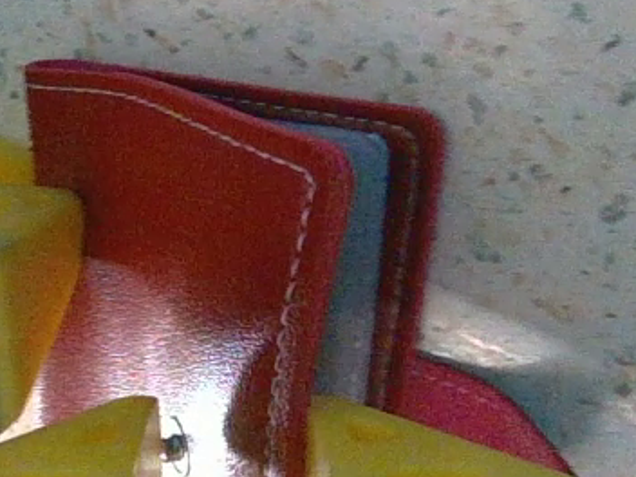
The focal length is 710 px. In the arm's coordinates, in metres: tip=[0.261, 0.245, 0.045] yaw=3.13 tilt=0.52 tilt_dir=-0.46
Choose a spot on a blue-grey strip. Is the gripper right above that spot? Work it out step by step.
Blue-grey strip: pixel (358, 250)
Going straight down, the gripper lands at: (258, 392)
Gap right in the image ≈ 0.011 m
Gap up in the image ≈ 0.019 m
Image right, in the arm's axes = (cos(yaw), sin(yaw)) = (cos(3.13), sin(3.13)) = (-1.000, 0.012)
Image up, in the arm's axes = (-sin(yaw), cos(yaw)) = (-0.012, -1.000)
Move = gap right × image right + gap up × image up = 0.011 × (-1.000, 0.012) + 0.019 × (-0.012, -1.000) = (-0.011, -0.019) m
Target = tip + move = (0.261, 0.245) + (-0.011, -0.019) = (0.250, 0.226) m
Length of the move = √((-0.011)² + (-0.019)²) = 0.022 m
Lined up (within 0.02 m)? 0.022 ≥ 0.02, so no
